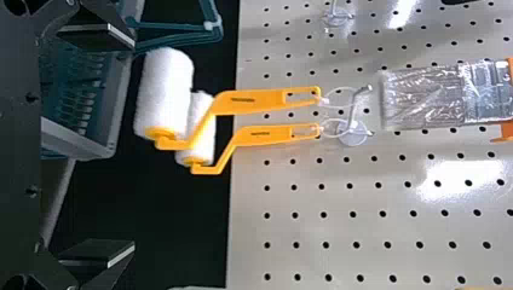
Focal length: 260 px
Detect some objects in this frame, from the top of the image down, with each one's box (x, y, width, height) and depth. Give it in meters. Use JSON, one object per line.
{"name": "teal plastic basket", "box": [39, 0, 105, 160], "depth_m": 0.292}
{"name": "metal pegboard hook", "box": [323, 0, 32, 28], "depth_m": 0.357}

